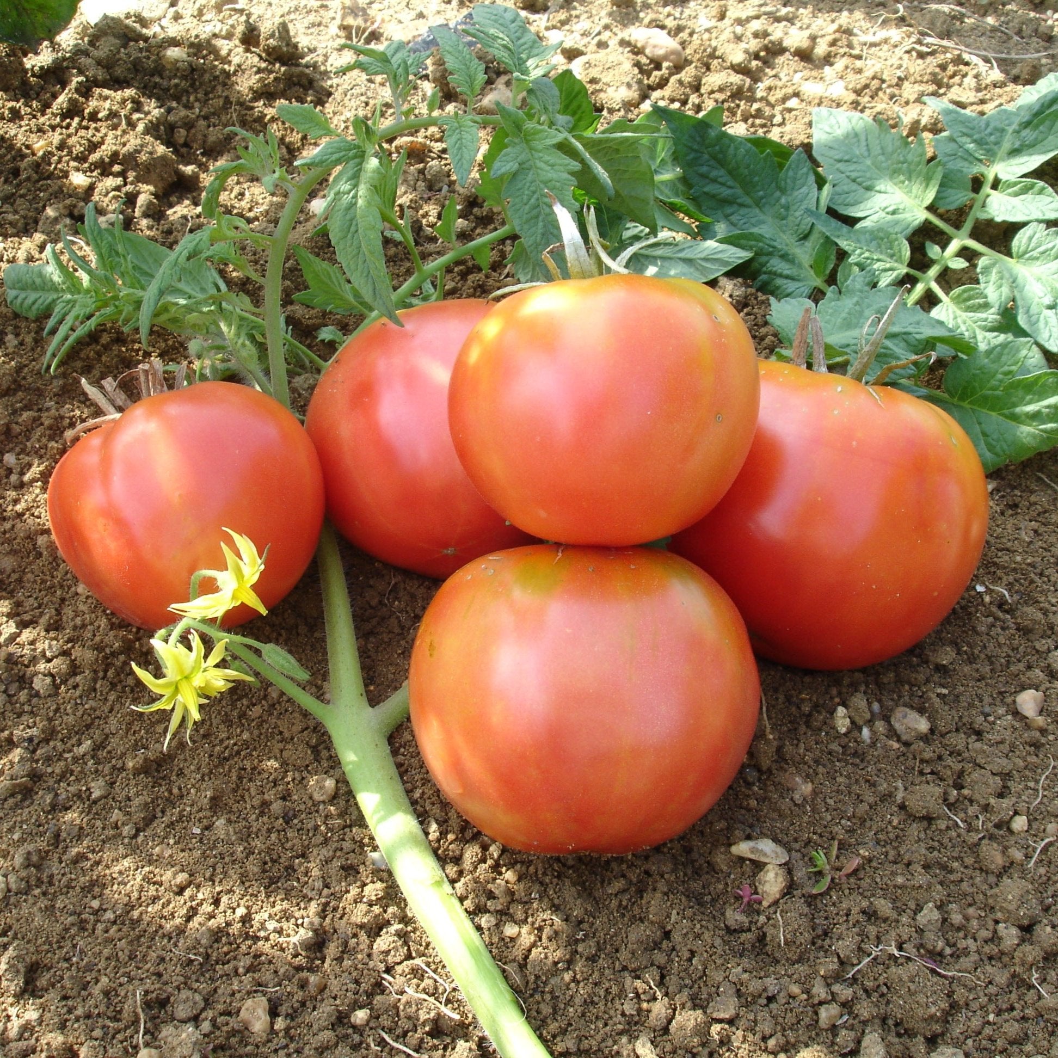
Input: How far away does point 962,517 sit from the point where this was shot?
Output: 0.423 metres.
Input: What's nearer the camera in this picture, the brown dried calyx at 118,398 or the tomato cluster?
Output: The tomato cluster.
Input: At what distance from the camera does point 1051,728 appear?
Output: 0.440 metres.
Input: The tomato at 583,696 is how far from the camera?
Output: 0.380 metres.
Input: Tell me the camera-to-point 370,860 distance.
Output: 0.422 metres.
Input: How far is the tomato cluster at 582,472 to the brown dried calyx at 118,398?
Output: 0.152 metres.
